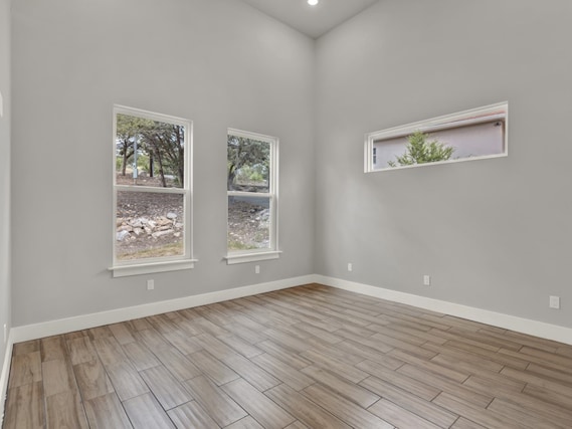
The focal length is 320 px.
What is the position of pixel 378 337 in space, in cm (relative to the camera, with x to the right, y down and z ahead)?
(88, 116, 298)

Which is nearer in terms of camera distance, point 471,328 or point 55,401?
point 55,401

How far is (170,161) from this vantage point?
391 centimetres

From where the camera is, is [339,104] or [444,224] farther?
[339,104]

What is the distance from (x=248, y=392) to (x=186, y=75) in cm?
350

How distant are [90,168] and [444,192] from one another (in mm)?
3833

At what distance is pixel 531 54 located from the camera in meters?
2.99

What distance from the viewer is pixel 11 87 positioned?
2.86m

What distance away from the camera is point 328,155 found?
5.08 metres

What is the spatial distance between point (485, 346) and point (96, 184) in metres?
4.01

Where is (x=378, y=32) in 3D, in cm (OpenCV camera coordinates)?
(128, -251, 436)

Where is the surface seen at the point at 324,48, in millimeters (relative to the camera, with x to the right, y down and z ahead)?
(628, -2699, 5170)

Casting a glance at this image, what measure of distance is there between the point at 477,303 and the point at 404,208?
4.44 feet

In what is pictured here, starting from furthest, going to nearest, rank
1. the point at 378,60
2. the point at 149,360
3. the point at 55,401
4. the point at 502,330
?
the point at 378,60
the point at 502,330
the point at 149,360
the point at 55,401

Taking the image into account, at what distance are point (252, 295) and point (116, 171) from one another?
232cm

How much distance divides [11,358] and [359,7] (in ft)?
18.1

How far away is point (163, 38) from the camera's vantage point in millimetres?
3728

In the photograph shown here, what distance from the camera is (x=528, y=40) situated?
9.86ft

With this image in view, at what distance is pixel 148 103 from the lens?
11.9 feet

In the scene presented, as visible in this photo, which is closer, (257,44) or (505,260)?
(505,260)

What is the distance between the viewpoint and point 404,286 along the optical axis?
4.04 metres

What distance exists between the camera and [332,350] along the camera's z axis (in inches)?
107

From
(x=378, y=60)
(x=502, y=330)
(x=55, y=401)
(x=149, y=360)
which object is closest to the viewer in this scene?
(x=55, y=401)
